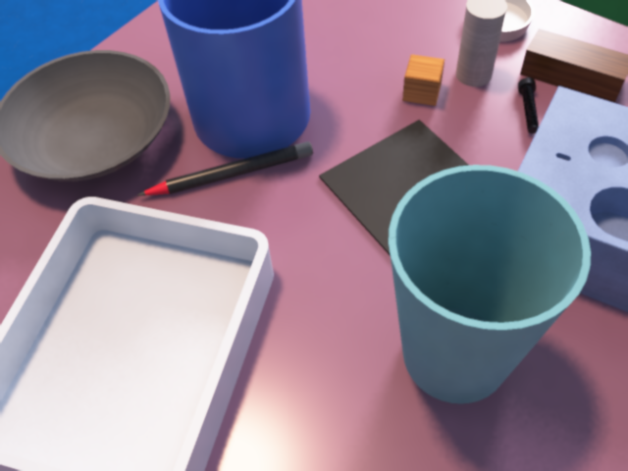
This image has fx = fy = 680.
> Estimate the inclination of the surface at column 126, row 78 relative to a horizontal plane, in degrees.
48°
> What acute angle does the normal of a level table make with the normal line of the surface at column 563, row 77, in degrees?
90°
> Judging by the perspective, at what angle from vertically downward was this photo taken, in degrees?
35°
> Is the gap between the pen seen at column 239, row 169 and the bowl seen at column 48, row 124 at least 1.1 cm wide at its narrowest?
yes
